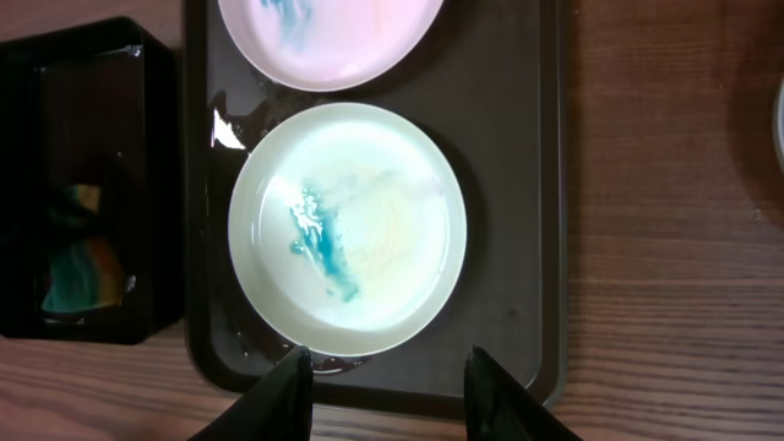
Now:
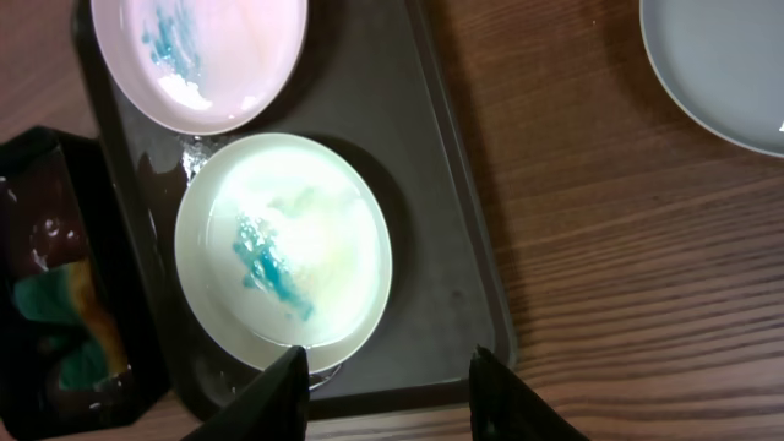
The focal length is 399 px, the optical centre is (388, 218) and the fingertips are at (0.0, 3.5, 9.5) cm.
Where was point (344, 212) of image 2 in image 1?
[419, 202]
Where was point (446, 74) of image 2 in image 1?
[565, 95]
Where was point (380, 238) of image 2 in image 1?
[451, 238]
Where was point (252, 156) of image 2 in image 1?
[340, 123]
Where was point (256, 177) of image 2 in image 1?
[337, 144]
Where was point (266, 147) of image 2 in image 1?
[357, 118]
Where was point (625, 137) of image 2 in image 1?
[724, 203]
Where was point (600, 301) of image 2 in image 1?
[656, 357]
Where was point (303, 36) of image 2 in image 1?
[433, 19]
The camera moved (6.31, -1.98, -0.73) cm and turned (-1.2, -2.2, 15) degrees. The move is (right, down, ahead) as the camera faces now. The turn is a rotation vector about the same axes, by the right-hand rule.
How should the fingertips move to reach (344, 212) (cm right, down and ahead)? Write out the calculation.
Same point in image 1: (419, 202)
Lens distortion: small
Corrected for the turn = (419, 202) rotated by (1.2, 2.2, -15) degrees = (428, 184)
Shift in x = 428 - 344 = 84 px
Pixels from centre = 428 - 388 = 40 px
Depth = (focal length * move right - pixels from centre * move ahead) / shift = (399 * 6.31 - 40 * (-0.73)) / 84 = (2517.69 - (-29.2)) / 84 = 2546.89 / 84 = 30.3 cm
Right of the camera = (x - centre x) * depth / focal length = (344 - 388) * 30.3 / 399 = -3.3 cm
Down from the camera = (y - centre y) * depth / focal length = (212 - 218) * 30.3 / 399 = -0.5 cm
Offset = (right, down, depth) - fingertips = (-3.3, -0.5, 30.3) - (0.0, 3.5, 9.5) = (-3.3, -4.0, 20.8) cm
If I closed now, would that point be between the fingertips? no
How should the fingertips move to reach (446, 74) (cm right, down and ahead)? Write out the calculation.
Same point in image 1: (565, 95)
Lens distortion: small
Corrected for the turn = (565, 95) rotated by (1.2, 2.2, -15) degrees = (545, 39)
Shift in x = 545 - 446 = 99 px
Pixels from centre = 545 - 388 = 157 px
Depth = (focal length * move right - pixels from centre * move ahead) / shift = (399 * 6.31 - 157 * (-0.73)) / 99 = (2517.69 - (-114.61)) / 99 = 2632.3 / 99 = 26.6 cm
Right of the camera = (x - centre x) * depth / focal length = (446 - 388) * 26.6 / 399 = 3.9 cm
Down from the camera = (y - centre y) * depth / focal length = (74 - 218) * 26.6 / 399 = -9.6 cm
Offset = (right, down, depth) - fingertips = (3.9, -9.6, 26.6) - (0.0, 3.5, 9.5) = (3.9, -13.1, 17.1) cm
If I closed now, would that point be between the fingertips? no
